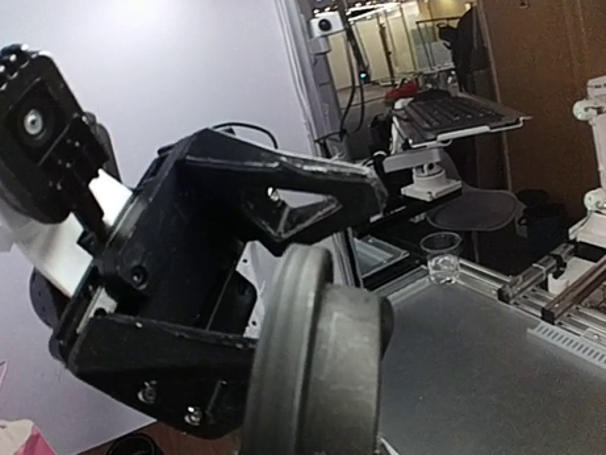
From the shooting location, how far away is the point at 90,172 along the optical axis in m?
0.138

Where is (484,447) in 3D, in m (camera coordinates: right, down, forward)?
(0.243, 0.295, 0.509)

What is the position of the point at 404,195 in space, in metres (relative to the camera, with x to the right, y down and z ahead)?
(0.339, -0.108, 1.455)

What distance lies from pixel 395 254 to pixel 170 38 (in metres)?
0.757

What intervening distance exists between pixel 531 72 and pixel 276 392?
2943mm

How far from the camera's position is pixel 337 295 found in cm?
7.9

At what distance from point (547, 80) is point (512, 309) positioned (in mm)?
2207

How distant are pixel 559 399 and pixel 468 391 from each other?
143 millimetres

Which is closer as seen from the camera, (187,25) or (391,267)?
(187,25)

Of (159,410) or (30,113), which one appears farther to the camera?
(159,410)

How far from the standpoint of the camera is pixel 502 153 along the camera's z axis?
2.840 m

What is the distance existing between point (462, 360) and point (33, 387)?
30.31 inches

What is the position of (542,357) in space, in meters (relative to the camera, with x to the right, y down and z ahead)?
(0.391, 0.211, 0.630)

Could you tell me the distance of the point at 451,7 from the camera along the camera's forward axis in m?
3.541

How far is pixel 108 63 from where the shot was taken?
633 millimetres

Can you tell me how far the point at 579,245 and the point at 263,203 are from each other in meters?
0.951

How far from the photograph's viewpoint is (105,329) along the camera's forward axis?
0.125 metres

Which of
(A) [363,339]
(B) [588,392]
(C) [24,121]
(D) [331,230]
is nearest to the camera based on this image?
(A) [363,339]

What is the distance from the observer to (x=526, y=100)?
2.533m

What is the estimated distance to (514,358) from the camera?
651 mm

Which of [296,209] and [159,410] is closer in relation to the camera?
[159,410]

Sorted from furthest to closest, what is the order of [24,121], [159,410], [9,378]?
[9,378]
[159,410]
[24,121]

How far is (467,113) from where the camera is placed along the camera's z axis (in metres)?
0.664
